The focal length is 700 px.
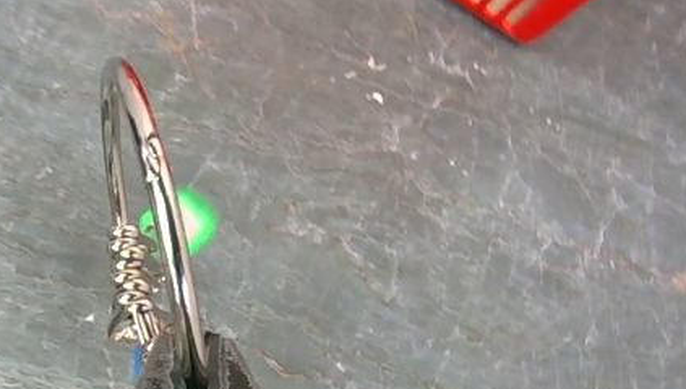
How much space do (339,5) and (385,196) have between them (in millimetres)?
139

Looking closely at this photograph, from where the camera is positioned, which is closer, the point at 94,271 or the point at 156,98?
the point at 94,271

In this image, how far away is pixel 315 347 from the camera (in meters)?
0.412

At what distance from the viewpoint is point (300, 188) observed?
44.4 cm

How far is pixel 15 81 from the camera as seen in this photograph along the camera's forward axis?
1.374ft

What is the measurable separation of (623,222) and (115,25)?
0.355 meters

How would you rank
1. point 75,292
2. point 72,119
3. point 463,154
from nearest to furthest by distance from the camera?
1. point 75,292
2. point 72,119
3. point 463,154

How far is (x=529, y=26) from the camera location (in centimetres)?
49.4

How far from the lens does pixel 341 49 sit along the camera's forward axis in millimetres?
486

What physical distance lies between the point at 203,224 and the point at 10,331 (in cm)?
13.0

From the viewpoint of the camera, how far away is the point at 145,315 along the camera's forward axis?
6.83 inches

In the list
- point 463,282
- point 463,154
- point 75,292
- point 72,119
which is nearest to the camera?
point 75,292

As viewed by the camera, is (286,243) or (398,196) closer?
(286,243)

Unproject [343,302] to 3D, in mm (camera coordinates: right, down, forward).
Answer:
(-1, 65, 426)

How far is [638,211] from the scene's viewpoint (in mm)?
501

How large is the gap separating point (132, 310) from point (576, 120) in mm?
405

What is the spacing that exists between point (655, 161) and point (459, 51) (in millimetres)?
150

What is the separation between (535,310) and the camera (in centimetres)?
45.7

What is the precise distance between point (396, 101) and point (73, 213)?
0.222 meters

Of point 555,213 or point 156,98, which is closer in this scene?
point 156,98

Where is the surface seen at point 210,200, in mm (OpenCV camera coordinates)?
(-82, 3, 426)

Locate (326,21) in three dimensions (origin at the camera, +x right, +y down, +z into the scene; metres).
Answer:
(-0.013, -0.115, 0.491)

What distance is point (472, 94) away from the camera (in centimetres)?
50.0
